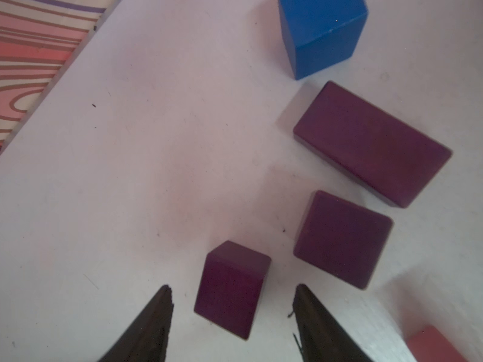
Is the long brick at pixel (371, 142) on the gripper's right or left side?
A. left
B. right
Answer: B. right
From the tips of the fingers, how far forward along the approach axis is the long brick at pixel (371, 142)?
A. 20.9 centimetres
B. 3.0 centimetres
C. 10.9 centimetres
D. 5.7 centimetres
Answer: B. 3.0 centimetres
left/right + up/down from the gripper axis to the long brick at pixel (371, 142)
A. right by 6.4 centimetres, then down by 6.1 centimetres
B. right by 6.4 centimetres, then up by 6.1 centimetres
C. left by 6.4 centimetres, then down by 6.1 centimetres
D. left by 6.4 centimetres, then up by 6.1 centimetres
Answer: B. right by 6.4 centimetres, then up by 6.1 centimetres
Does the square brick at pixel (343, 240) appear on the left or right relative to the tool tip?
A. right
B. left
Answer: A. right
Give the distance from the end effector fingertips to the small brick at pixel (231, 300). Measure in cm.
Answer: 0.7 centimetres
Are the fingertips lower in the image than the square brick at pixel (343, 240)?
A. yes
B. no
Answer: A. yes
